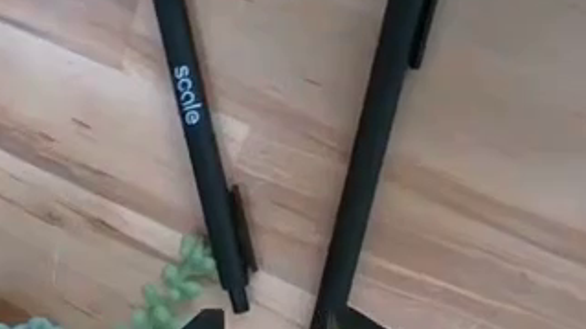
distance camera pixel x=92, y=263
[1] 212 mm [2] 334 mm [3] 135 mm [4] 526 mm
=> [1] 212 mm
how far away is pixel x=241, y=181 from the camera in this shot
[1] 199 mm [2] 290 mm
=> [1] 199 mm
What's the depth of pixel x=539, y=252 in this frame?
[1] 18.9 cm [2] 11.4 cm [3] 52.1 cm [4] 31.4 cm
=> [1] 18.9 cm
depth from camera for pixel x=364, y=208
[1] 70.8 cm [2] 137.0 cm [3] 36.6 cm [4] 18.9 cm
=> [4] 18.9 cm
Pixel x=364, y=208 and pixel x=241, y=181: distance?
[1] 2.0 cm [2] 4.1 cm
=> [2] 4.1 cm
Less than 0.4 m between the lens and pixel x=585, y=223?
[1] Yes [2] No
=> [1] Yes
